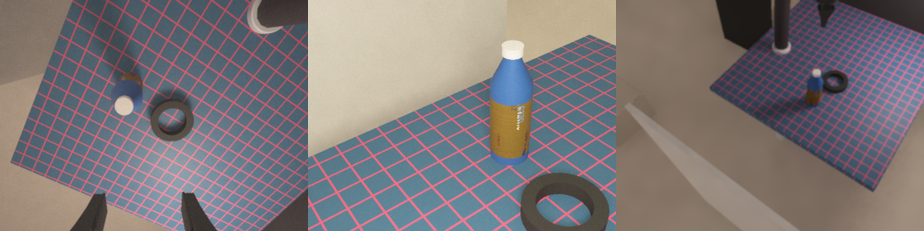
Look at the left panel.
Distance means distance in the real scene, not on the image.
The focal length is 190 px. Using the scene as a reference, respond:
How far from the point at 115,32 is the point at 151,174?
410 mm

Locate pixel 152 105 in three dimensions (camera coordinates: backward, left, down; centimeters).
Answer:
(-51.5, 0.5, -2.5)

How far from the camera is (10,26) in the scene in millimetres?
759

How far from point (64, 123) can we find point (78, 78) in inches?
5.24

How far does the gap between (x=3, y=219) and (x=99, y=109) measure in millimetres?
2095

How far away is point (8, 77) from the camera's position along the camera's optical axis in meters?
0.916

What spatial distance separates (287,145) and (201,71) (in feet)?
1.137

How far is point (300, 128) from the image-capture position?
0.563m

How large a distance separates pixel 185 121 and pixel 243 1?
302 mm

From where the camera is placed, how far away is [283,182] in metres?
0.626

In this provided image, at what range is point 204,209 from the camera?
64.9 cm

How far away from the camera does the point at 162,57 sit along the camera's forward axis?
0.475 meters

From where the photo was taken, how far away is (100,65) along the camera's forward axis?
1.554ft

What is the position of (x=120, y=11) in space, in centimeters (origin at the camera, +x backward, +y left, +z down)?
(-43.7, 7.5, -23.3)

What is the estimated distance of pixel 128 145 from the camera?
0.551 meters

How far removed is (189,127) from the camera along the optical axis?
1.692 feet

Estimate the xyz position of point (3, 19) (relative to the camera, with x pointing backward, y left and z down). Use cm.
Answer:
(-70.7, 55.9, -35.6)
